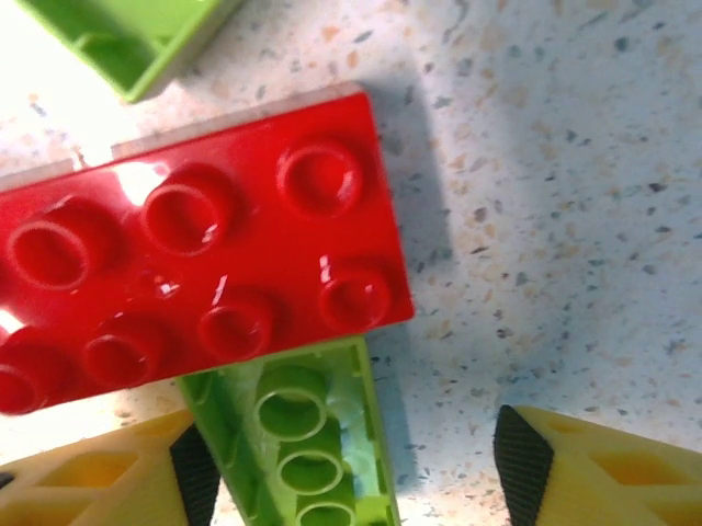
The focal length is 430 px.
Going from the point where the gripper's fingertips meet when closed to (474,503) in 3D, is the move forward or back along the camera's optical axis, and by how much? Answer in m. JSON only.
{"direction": "forward", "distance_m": 0.019}

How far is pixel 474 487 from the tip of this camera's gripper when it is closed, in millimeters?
40

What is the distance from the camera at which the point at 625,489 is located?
0.057 metres

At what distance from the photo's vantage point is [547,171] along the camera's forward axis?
0.239ft

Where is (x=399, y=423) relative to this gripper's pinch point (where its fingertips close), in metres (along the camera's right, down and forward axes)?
(0.009, 0.001, 0.004)

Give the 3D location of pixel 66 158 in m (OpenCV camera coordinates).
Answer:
(-0.044, -0.017, 0.066)

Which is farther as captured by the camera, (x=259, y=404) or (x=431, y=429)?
(x=431, y=429)

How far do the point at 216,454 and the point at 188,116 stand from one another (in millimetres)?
59

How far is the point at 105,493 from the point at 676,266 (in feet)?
0.344

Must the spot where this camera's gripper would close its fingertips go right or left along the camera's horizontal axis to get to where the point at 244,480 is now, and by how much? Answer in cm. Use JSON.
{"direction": "left", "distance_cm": 2.3}

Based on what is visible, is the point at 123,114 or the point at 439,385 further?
the point at 439,385

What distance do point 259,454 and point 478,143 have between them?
73mm

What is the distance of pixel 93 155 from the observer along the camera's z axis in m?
0.066

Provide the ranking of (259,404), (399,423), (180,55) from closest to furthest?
(180,55) → (259,404) → (399,423)

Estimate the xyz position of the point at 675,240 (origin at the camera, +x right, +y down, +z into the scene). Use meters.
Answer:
(0.061, -0.005, 0.081)

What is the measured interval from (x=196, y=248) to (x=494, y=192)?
4.9 centimetres

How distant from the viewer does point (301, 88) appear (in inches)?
2.51

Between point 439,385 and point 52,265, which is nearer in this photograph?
point 52,265

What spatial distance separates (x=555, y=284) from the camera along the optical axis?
83mm

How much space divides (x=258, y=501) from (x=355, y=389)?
3.3cm

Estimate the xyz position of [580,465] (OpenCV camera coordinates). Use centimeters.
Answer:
(3.4, 3.0, 6.4)

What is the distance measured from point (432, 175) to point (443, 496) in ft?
0.277

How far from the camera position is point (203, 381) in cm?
7.5

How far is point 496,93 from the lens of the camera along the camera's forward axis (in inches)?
2.61

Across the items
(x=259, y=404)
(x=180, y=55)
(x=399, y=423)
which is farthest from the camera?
(x=399, y=423)

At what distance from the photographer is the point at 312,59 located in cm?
6.2

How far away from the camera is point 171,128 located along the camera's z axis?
6.5 cm
